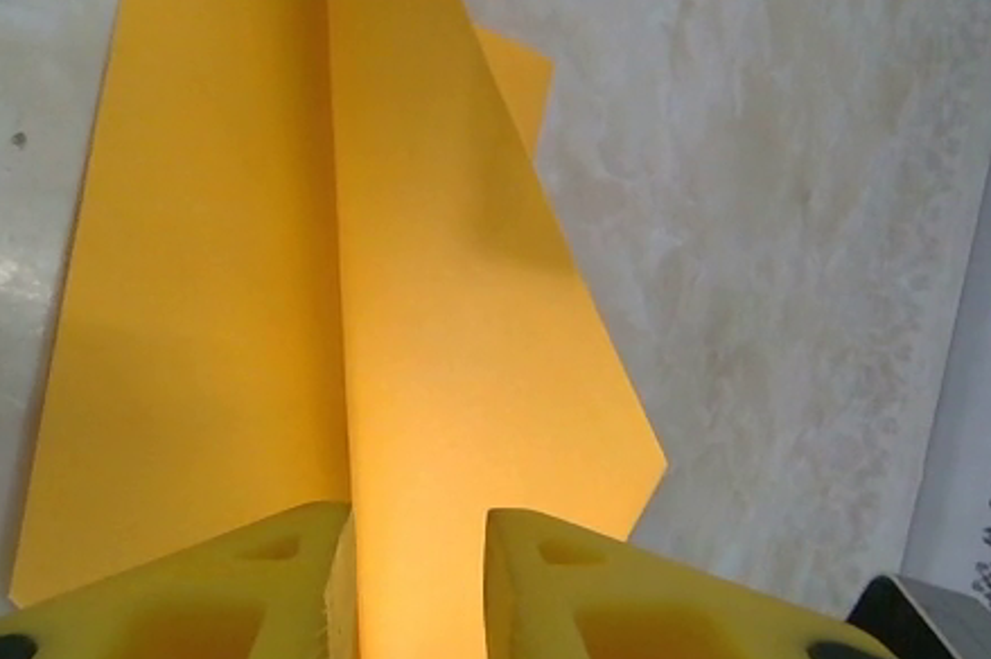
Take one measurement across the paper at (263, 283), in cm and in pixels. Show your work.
True span: about 7.7 cm
Edge pixels: (72, 247), (613, 349)
Apparent span = sqrt((613 - 72)^2 + (349 - 247)^2) = 551 px
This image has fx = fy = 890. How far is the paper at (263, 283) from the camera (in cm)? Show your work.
Distance from the camera = focal length * true span / apparent span = 890 * 7.7 / 551 = 12.4 cm
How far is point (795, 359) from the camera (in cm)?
36.1
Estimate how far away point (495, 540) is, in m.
0.086
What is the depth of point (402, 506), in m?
0.139
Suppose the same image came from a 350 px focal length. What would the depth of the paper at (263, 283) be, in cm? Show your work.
Distance from the camera = focal length * true span / apparent span = 350 * 7.7 / 551 = 4.9 cm
